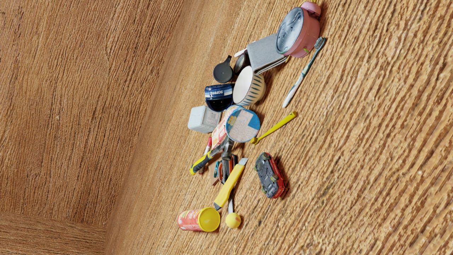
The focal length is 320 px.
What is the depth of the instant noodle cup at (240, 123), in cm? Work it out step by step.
Edges: (225, 125), (260, 125)
Actual size ≈ 10.2 cm
Size in the image = 260 - 225 = 35 px
Depth = focal length · actual size / size in the image = 320 · 10.2 / 35 = 93.3 cm
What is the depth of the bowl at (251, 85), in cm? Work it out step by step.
Edges: (249, 65), (249, 105)
Actual size ≈ 11.6 cm
Size in the image = 105 - 65 = 40 px
Depth = focal length · actual size / size in the image = 320 · 11.6 / 40 = 92.8 cm
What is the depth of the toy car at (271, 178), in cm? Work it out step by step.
Edges: (261, 153), (277, 198)
Actual size ≈ 10.9 cm
Size in the image = √((277 - 261)² + (198 - 153)²) = 48 px
Depth = focal length · actual size / size in the image = 320 · 10.9 / 48 = 72.7 cm
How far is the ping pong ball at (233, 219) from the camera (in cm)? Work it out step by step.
Edges: (233, 212), (233, 228)
Actual size ≈ 4.3 cm
Size in the image = 228 - 212 = 16 px
Depth = focal length · actual size / size in the image = 320 · 4.3 / 16 = 86.0 cm
